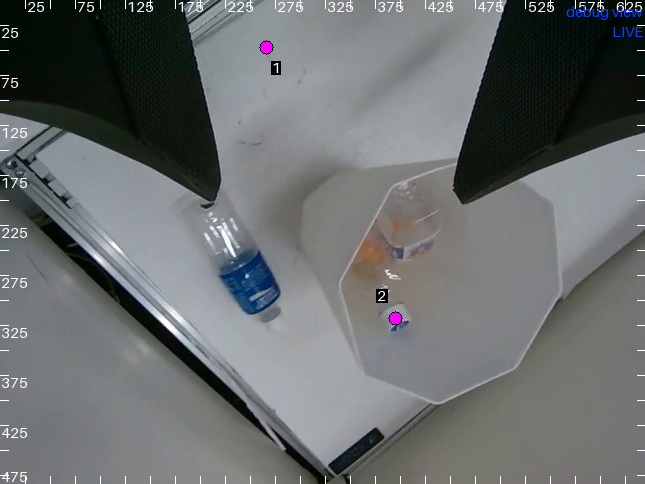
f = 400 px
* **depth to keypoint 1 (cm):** 51.8
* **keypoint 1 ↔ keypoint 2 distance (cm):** 38.2
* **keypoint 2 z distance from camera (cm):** 44.9
